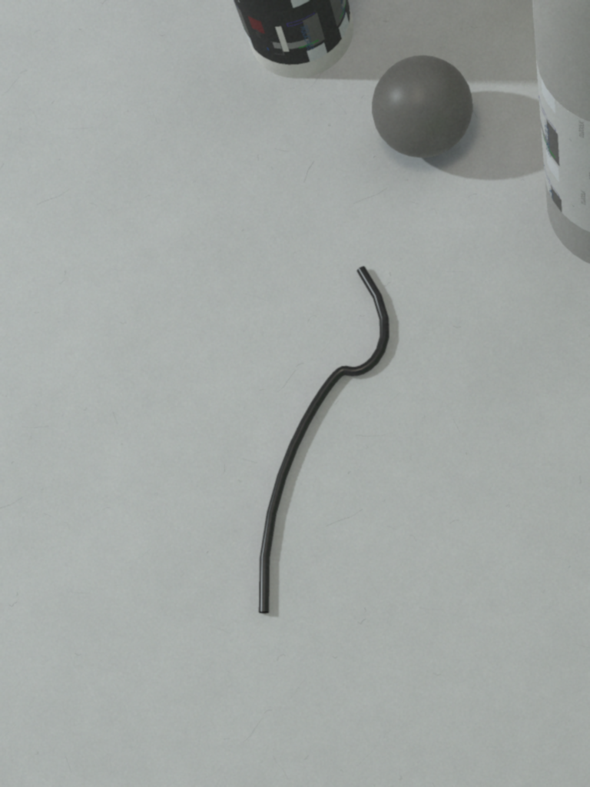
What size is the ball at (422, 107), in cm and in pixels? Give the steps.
Physical size ≈ 5.5 cm
Edges: (422, 55), (422, 157)
Size in pixels = 157 - 55 = 102 px
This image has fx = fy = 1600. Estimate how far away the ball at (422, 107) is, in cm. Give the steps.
Distance from the camera = focal length * physical size / size in pixels = 1600 * 5.5 / 102 = 86.3 cm
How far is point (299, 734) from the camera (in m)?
0.815
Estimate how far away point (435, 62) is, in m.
0.880
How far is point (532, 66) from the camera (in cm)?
92.7
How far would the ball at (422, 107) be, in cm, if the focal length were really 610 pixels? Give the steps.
Distance from the camera = focal length * physical size / size in pixels = 610 * 5.5 / 102 = 32.9 cm
